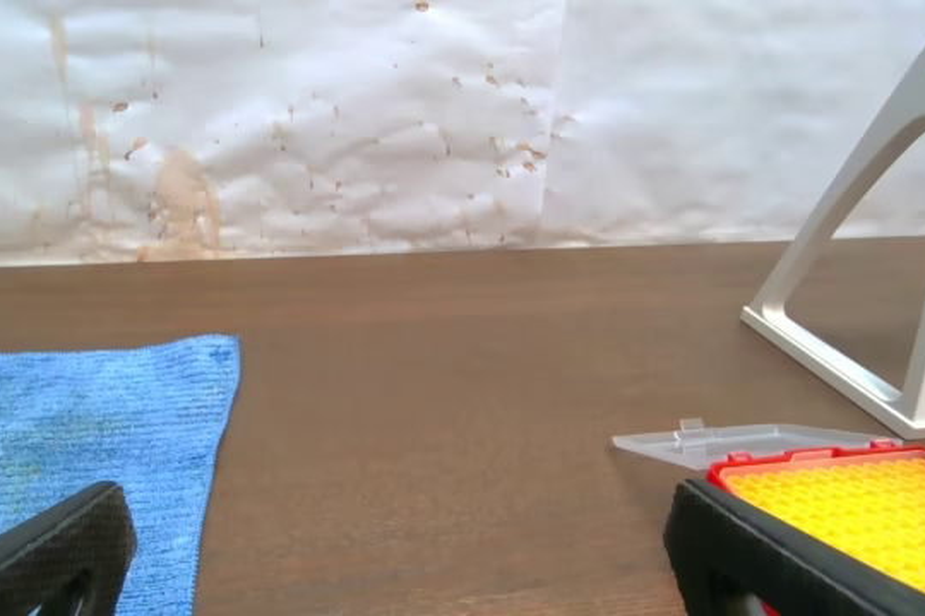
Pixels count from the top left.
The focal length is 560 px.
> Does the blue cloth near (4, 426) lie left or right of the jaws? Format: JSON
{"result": "left"}
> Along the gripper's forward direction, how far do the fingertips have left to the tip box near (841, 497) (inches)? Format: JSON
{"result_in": 5.7}
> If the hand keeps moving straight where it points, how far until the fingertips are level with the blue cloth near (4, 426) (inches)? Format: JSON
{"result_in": 7.8}
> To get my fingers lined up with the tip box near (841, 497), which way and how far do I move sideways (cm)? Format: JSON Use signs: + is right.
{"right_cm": 21.6}
